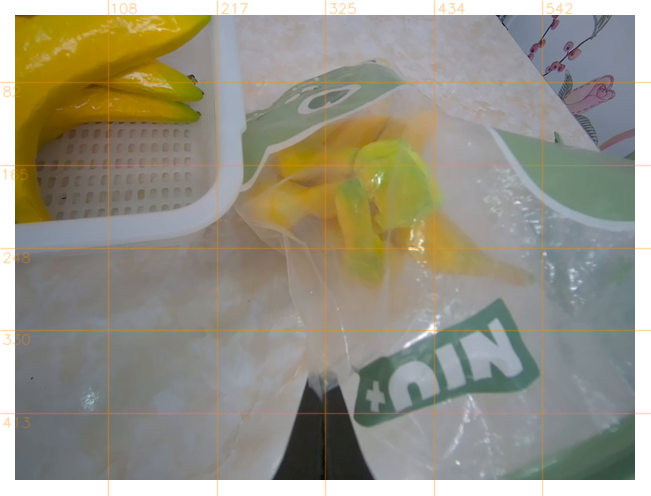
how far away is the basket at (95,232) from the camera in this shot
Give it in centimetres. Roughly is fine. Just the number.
12
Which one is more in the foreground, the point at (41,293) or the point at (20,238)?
point at (20,238)
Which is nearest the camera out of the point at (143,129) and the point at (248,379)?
point at (248,379)
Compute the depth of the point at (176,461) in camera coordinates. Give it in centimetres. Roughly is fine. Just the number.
18
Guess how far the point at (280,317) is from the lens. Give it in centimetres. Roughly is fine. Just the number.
22
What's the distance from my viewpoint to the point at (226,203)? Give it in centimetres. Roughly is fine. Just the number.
14
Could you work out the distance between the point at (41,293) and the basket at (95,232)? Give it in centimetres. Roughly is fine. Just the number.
13
